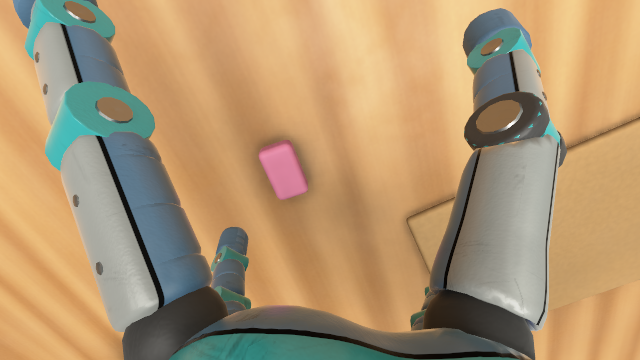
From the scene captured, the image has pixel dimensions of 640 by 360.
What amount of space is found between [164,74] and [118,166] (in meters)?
0.178

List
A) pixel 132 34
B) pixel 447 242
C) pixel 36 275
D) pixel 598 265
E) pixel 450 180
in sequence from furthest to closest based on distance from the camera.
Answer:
pixel 598 265 > pixel 36 275 > pixel 450 180 > pixel 132 34 > pixel 447 242

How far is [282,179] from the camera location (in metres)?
0.216

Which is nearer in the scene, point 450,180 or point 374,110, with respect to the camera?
point 374,110

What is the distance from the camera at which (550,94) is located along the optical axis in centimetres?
21.5

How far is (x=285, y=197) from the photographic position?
22.4 centimetres

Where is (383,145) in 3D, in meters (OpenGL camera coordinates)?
(0.052, 0.028, -0.226)

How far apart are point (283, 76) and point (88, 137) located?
6.50 inches

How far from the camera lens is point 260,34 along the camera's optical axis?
0.612 ft

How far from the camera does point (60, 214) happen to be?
0.239m

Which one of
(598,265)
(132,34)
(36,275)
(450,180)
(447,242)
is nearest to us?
(447,242)

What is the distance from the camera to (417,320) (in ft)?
0.362

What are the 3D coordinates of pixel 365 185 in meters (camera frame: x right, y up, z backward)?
(0.039, -0.005, -0.242)

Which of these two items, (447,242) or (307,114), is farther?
(307,114)

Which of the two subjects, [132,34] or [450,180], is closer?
[132,34]

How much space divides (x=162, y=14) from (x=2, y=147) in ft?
0.539

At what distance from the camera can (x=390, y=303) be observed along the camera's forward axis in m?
0.309

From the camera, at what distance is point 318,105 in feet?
0.687

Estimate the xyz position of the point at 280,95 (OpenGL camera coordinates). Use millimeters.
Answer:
(-29, 62, -205)

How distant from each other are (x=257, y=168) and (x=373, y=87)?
0.363 feet

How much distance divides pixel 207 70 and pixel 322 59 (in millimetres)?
81

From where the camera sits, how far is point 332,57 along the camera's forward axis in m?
0.195

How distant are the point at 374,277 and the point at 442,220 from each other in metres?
0.093
